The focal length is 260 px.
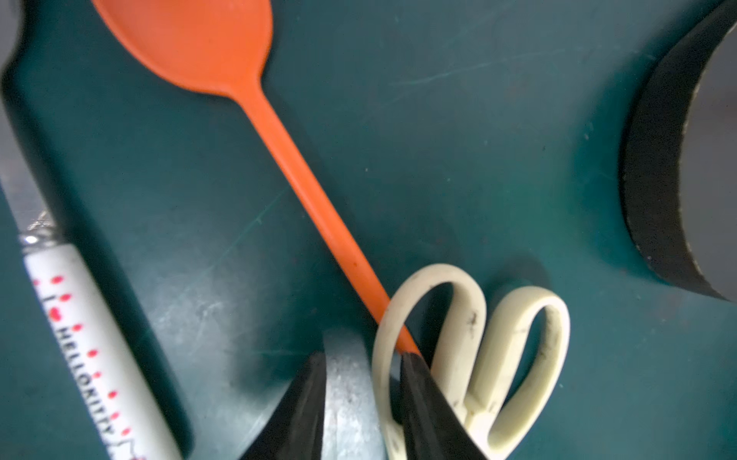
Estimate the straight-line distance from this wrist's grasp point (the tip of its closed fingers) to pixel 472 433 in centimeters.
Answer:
4.8

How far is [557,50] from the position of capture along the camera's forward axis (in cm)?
10.2

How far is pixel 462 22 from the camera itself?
0.094m

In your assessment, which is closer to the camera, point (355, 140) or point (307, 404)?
point (307, 404)

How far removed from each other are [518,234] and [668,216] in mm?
54

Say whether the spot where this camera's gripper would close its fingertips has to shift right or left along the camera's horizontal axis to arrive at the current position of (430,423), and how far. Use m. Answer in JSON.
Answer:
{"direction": "right", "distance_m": 0.016}

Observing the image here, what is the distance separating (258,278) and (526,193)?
108 millimetres

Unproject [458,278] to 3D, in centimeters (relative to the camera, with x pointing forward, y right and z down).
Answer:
(9.0, 3.3, 1.8)

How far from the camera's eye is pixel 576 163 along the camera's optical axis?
0.109 meters

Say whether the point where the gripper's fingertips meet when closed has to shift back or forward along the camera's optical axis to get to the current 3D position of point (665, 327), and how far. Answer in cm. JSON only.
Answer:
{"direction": "forward", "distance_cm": 3.3}

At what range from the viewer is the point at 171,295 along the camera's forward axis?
85 millimetres

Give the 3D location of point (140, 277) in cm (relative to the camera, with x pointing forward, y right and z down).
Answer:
(8.2, -7.2, 1.6)

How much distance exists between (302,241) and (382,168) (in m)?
0.038

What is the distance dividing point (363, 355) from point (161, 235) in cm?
8.0

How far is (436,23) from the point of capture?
0.302ft

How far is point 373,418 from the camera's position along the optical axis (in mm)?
103

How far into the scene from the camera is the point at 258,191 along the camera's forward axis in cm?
8.7

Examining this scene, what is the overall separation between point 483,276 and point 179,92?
0.124m

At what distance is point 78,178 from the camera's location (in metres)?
0.077

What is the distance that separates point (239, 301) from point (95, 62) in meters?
0.079

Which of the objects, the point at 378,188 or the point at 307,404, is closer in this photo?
the point at 307,404

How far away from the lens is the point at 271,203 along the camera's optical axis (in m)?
0.088

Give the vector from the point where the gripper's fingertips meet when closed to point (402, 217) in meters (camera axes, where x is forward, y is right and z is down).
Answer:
(0.002, 0.014, -0.053)

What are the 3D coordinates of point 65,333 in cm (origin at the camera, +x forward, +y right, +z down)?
(7.0, -8.2, 2.8)

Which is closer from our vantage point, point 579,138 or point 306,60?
point 306,60
